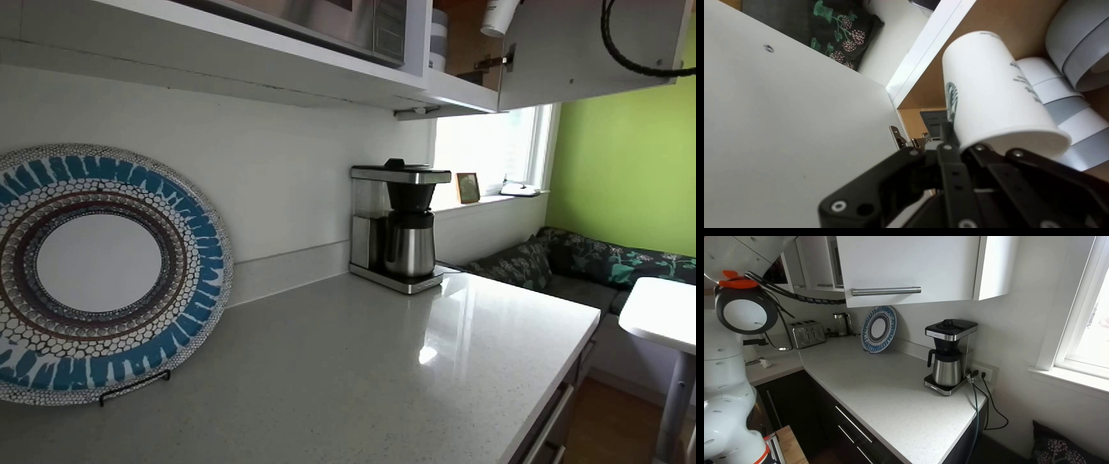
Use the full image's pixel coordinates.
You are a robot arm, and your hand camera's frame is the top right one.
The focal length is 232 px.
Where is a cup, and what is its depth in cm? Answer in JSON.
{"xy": [995, 92], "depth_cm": 14.0}
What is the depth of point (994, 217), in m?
0.082
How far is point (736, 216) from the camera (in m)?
0.131
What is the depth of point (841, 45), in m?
1.135
